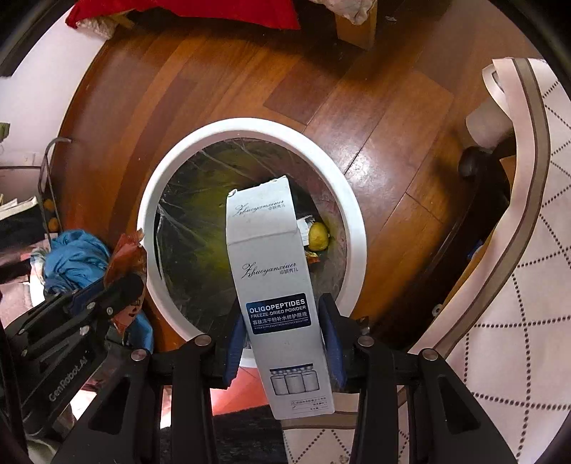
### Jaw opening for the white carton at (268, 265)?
About 0.033 m.

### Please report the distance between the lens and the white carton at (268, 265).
About 0.095 m.

